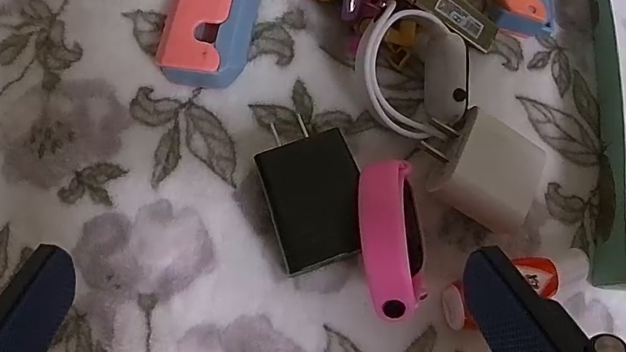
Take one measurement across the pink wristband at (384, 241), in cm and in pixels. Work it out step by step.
Physical size ≈ 1.7 cm
Edge pixels: (360, 244), (408, 239)
Apparent size = √((408 - 360)² + (244 - 239)²) = 48 px
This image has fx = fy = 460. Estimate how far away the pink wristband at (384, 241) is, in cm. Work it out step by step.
Depth = focal length · physical size / apparent size = 460 · 1.7 / 48 = 16.3 cm
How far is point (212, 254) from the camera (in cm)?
19.5
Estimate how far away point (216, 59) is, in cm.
20.6
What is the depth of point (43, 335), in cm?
8.7
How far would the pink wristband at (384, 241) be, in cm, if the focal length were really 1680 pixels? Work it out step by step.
Depth = focal length · physical size / apparent size = 1680 · 1.7 / 48 = 59.5 cm
